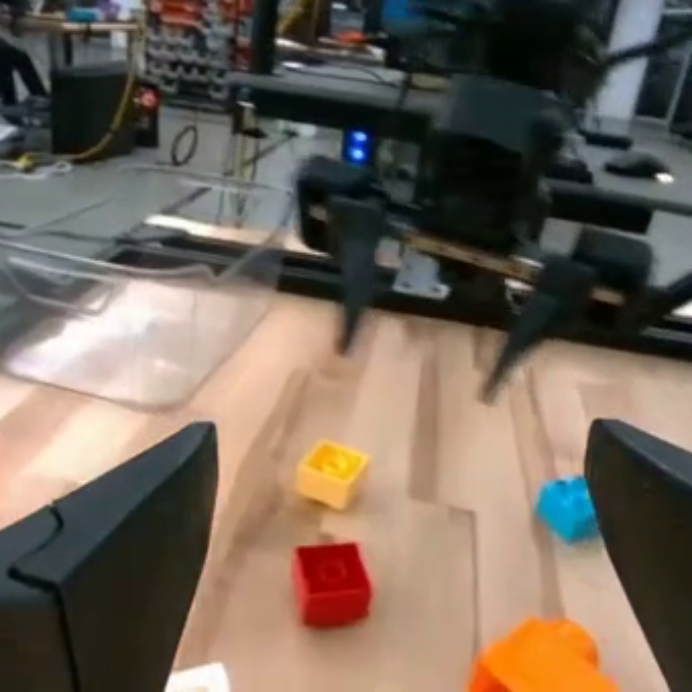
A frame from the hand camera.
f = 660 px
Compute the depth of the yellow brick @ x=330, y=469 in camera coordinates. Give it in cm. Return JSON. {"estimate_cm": 38.5}
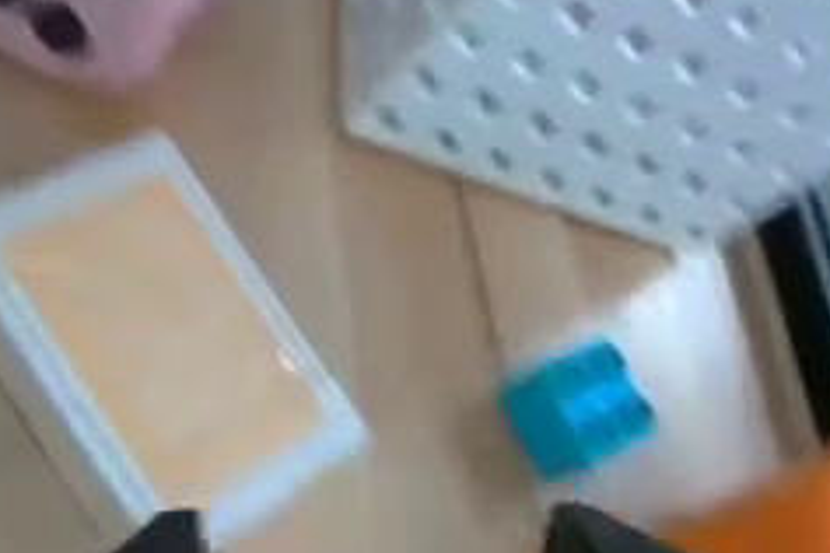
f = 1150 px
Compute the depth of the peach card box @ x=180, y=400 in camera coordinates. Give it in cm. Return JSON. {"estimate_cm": 25.6}
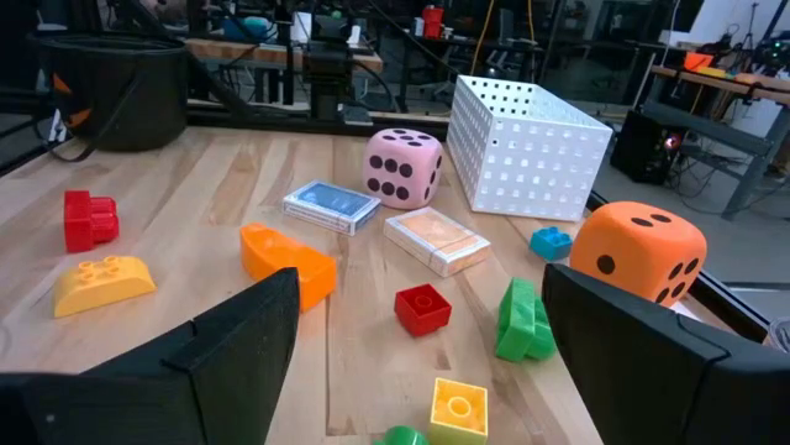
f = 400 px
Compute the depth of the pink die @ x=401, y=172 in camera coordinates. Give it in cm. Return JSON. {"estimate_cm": 46.3}
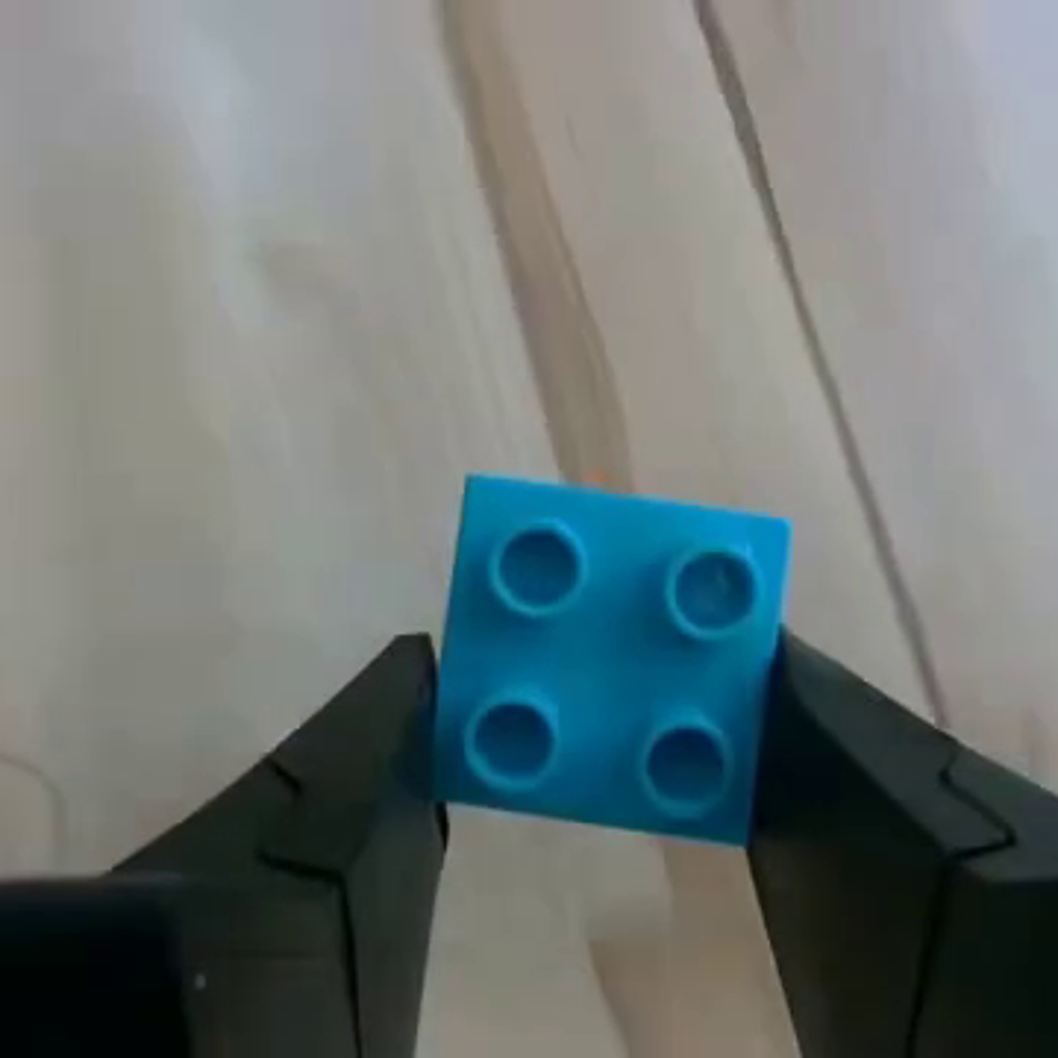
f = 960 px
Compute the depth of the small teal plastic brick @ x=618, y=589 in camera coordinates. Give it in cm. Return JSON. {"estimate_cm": 9.1}
